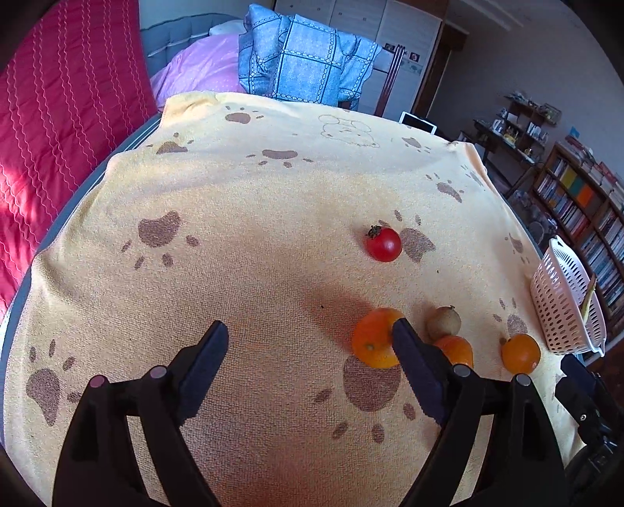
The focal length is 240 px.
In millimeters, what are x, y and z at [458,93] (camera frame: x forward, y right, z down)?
(2932, 2673, -2945)

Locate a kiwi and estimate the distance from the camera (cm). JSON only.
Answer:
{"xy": [444, 320], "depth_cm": 14.7}

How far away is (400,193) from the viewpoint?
0.257 m

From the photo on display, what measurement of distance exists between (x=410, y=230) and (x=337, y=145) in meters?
0.165

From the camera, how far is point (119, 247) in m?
0.151

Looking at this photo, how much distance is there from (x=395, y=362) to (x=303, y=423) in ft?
0.207

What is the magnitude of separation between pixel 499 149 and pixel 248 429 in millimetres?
3551

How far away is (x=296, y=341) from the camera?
141mm

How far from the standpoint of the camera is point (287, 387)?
0.401ft

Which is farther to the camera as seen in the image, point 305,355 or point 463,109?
point 463,109

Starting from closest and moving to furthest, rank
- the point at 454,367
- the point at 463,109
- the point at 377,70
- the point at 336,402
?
the point at 454,367 → the point at 336,402 → the point at 377,70 → the point at 463,109

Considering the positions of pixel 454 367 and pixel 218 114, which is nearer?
pixel 454 367

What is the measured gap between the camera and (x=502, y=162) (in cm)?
210.2

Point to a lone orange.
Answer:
(521, 353)

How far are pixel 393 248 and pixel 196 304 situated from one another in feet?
0.495

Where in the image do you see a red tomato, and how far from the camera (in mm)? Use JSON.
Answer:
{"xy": [384, 244], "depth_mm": 181}

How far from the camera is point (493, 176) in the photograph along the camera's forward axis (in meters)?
2.101

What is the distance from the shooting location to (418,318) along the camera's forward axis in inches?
6.61

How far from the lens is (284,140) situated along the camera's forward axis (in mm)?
293

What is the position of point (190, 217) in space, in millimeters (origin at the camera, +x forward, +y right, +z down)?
(182, -100, -34)
